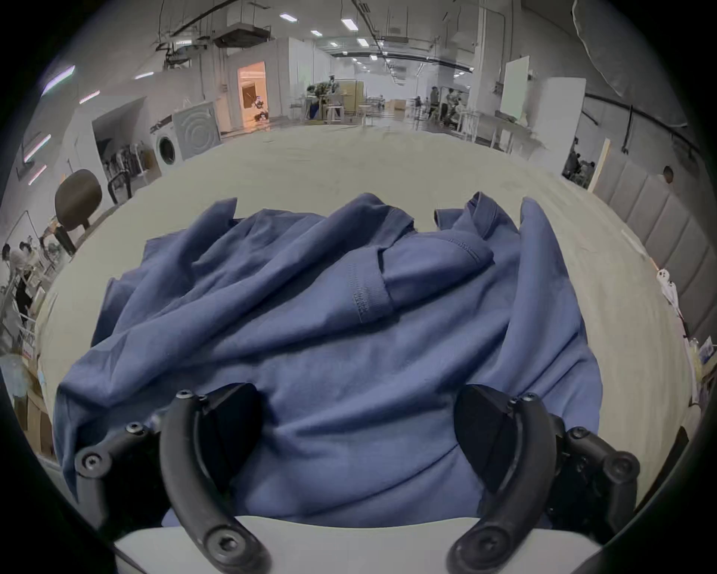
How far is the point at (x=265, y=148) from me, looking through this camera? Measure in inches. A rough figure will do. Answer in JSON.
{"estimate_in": 17}

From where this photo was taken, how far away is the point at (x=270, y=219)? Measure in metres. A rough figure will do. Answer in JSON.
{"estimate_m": 0.17}

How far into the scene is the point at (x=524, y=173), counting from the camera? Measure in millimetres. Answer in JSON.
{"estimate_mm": 442}

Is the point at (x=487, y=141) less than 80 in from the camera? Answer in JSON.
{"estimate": false}

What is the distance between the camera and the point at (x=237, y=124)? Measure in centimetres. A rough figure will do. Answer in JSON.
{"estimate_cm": 447}

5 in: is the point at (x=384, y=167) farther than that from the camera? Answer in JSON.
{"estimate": true}

